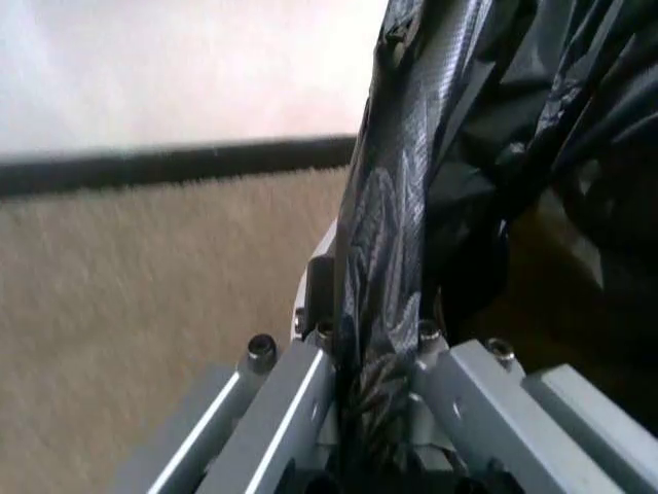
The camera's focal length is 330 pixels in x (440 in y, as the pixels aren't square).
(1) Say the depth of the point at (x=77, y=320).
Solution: roughly 14.4 inches
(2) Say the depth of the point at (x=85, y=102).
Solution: roughly 13.1 inches
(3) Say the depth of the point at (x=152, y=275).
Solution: roughly 16.1 inches
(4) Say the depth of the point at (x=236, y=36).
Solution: roughly 13.2 inches
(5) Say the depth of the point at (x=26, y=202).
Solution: roughly 15.2 inches
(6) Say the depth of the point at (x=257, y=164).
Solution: roughly 19.1 inches
